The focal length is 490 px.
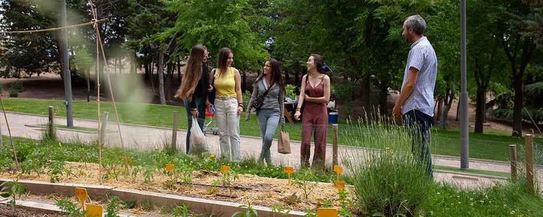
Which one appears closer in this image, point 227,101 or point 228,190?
point 228,190

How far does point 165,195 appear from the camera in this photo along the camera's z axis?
15.5 feet

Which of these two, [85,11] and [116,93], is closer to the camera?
[116,93]

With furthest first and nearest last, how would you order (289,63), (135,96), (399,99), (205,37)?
(289,63)
(205,37)
(399,99)
(135,96)

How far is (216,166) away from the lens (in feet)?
20.4

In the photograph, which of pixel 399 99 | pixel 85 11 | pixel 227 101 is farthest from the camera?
pixel 85 11

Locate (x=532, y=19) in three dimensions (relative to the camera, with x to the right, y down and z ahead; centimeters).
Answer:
(947, -324, 1773)

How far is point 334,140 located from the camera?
7.07 metres

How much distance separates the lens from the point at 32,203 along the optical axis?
15.7ft

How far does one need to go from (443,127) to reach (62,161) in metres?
32.7

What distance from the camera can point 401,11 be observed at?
20938 mm

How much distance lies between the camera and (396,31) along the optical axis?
2050 centimetres

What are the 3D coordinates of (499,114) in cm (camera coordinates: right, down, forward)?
(2171, 57, 4650)

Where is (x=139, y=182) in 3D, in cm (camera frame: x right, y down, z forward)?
(-144, 80, 532)

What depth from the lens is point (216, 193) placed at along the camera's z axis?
4.85 meters

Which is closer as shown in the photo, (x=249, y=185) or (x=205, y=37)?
(x=249, y=185)

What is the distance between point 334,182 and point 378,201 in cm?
117

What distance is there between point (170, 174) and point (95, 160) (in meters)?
2.71

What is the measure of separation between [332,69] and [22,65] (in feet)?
93.5

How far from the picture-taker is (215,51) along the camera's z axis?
96.1ft

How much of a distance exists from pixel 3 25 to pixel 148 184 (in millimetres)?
4097

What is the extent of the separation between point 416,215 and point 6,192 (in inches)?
154

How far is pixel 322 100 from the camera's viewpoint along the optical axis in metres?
7.36
